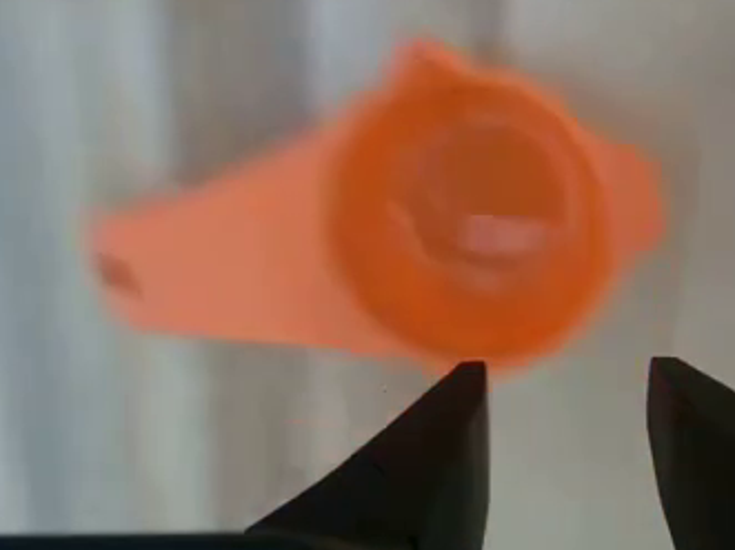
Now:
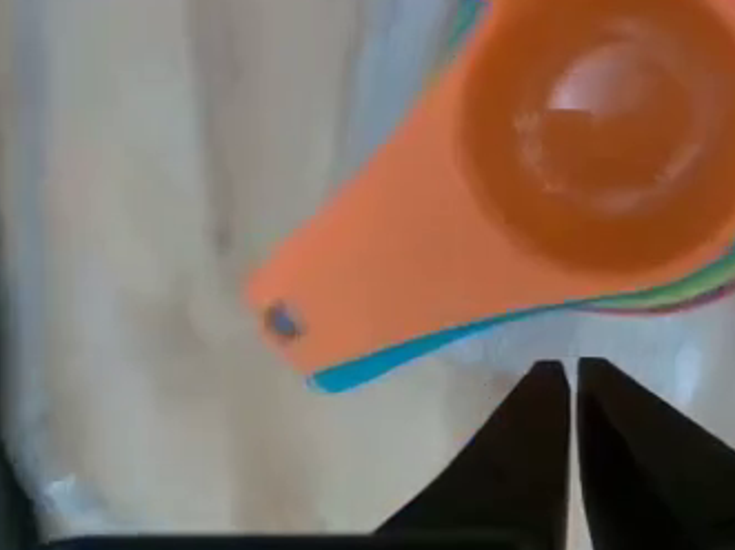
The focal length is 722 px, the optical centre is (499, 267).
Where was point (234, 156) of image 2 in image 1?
out of view
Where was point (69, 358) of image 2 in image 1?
out of view
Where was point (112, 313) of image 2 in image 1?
out of view
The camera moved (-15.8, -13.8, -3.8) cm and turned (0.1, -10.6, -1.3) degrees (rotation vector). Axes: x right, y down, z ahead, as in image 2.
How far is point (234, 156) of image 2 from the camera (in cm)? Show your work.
In image 1: out of view, so can't triangulate
Depth: about 23.7 cm
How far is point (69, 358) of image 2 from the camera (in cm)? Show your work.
In image 1: out of view, so can't triangulate
Depth: about 28.3 cm
